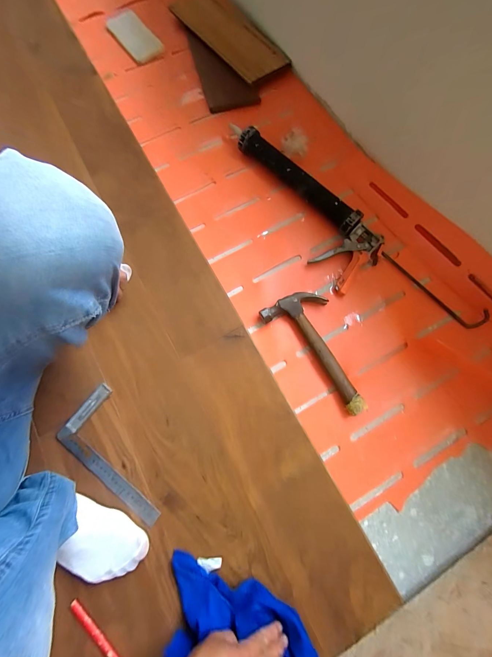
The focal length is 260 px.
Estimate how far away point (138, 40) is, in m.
0.811
